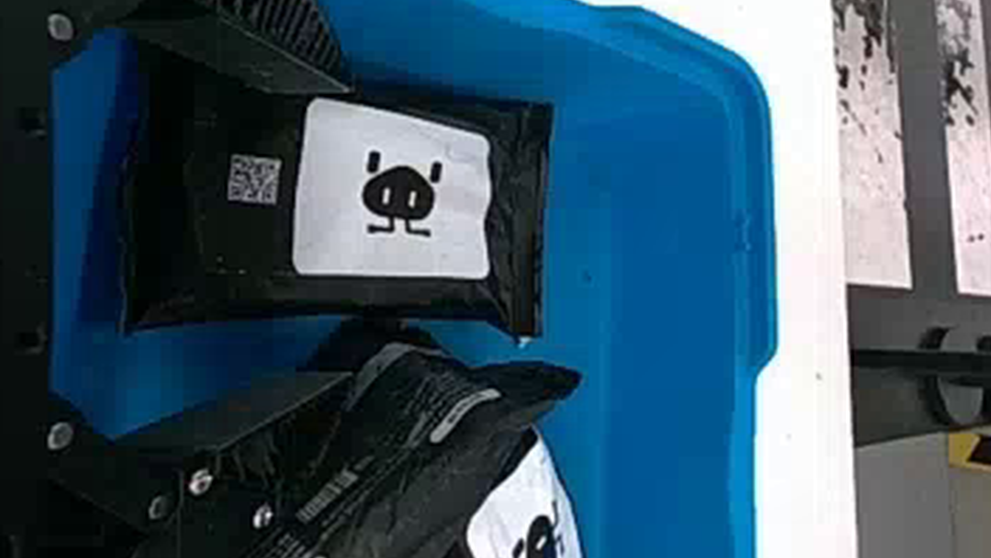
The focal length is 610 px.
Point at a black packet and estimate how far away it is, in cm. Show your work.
Position in the image: (330, 212)
Opposite edges: (124, 188), (540, 212)
Size in the image = sqrt((540 - 124)^2 + (212 - 188)^2) = 417 px
True size: about 13.2 cm
Distance = focal length * true size / size in the image = 610 * 13.2 / 417 = 19.3 cm
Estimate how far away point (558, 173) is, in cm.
27.3
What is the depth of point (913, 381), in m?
1.88
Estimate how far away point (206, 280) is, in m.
0.17
